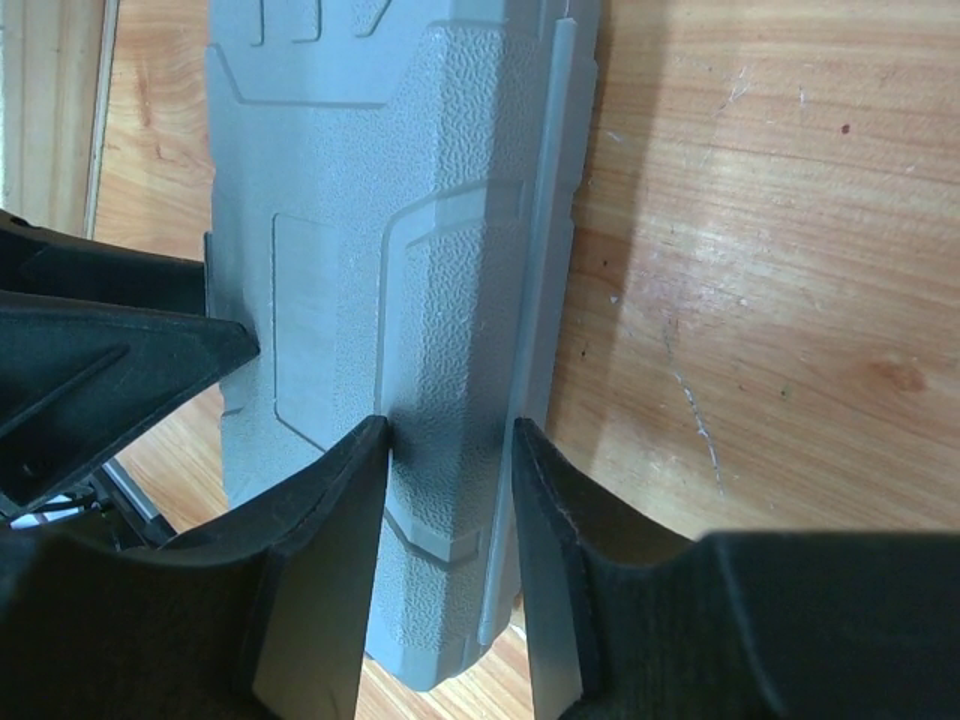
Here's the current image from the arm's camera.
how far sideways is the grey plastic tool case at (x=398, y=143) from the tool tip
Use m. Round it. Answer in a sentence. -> Measured sideways from the fingers, the position of the grey plastic tool case at (x=398, y=143) is 0.01m left.
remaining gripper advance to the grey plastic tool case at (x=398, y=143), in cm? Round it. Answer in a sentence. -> The approach-axis offset between the TCP and the grey plastic tool case at (x=398, y=143) is 4cm.
